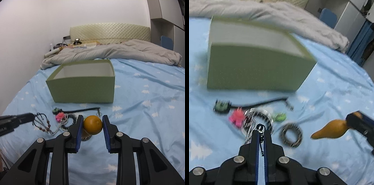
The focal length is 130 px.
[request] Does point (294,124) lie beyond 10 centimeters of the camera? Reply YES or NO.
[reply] YES
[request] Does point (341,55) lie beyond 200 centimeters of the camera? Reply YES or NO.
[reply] NO
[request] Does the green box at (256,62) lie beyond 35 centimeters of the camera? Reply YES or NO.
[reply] NO
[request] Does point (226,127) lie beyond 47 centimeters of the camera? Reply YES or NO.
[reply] NO
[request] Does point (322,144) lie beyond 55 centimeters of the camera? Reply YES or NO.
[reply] NO
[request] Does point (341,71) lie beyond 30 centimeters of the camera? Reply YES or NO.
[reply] YES
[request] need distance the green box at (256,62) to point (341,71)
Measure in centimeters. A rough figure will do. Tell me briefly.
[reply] The green box at (256,62) and point (341,71) are 62 centimeters apart.
